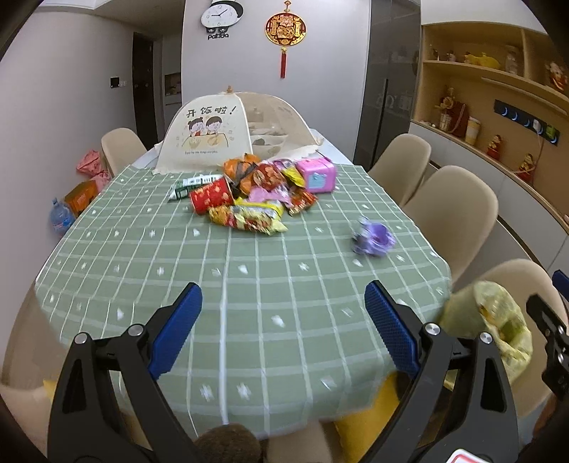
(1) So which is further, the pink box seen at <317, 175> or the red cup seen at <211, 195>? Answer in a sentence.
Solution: The pink box is more distant.
